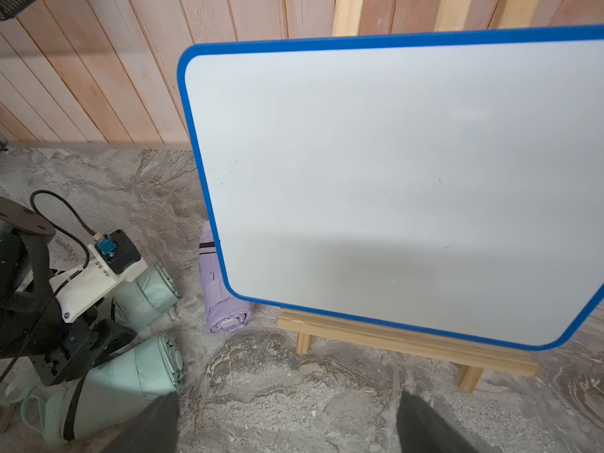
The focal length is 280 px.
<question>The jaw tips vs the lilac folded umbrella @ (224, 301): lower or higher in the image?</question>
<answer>lower</answer>
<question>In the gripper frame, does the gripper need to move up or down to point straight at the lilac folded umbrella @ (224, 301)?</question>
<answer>down</answer>
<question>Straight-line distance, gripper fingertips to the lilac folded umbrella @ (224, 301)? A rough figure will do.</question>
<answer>around 266 millimeters</answer>
